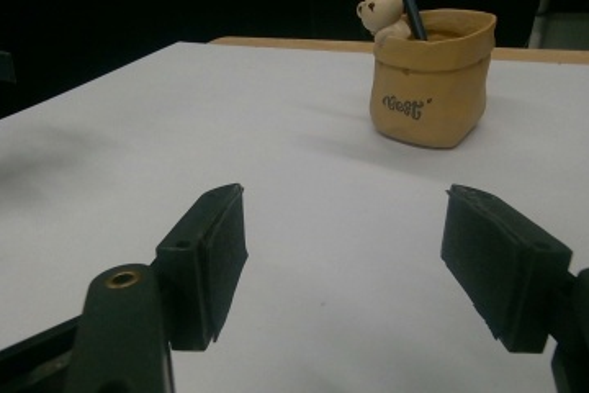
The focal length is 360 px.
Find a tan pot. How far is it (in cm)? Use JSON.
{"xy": [431, 72], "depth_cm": 22.1}
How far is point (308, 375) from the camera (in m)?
0.149
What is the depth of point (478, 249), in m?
0.086
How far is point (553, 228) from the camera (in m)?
0.185
